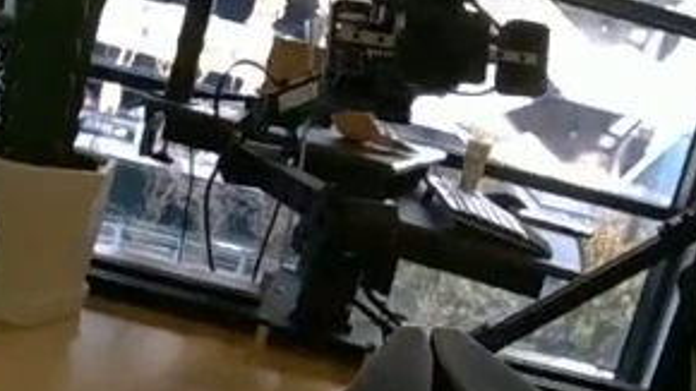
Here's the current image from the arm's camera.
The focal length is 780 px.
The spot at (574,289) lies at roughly 2.6 feet from the camera.
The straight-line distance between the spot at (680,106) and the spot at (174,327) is 10.5 feet.
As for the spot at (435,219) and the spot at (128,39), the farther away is the spot at (128,39).
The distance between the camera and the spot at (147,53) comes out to 10.5 feet.
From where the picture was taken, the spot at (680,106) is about 11.2 feet away.
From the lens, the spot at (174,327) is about 2.4 feet away.
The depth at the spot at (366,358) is 2.4 feet.
